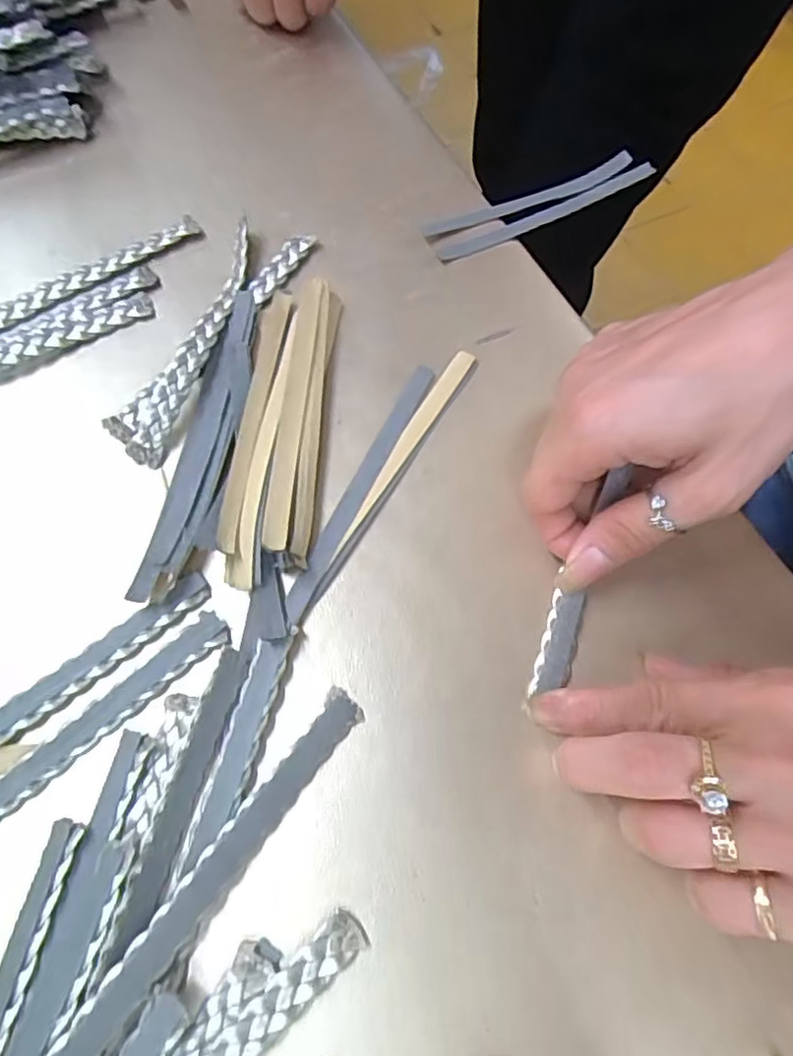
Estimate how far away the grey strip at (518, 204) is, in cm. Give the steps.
Edges: (425, 237), (632, 160)
Physical span ≈ 11.5 cm
Apparent span = sqrt((632 - 425)^2 + (237 - 160)^2) = 221 px
Focal length ≈ 640 px
Depth = focal length * physical span / apparent span = 640 * 11.5 / 221 = 33.3 cm
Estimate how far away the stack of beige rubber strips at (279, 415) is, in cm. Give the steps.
Edges: (285, 295), (250, 590)
Physical span ≈ 12.5 cm
Apparent span = sqrt((285 - 250)^2 + (590 - 295)^2) = 297 px
Depth = focal length * physical span / apparent span = 640 * 12.5 / 297 = 26.9 cm
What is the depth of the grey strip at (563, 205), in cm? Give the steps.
Edges: (434, 247), (650, 165)
Physical span ≈ 11.9 cm
Apparent span = sqrt((650 - 434)^2 + (247 - 165)^2) = 231 px
Depth = focal length * physical span / apparent span = 640 * 11.9 / 231 = 33.0 cm
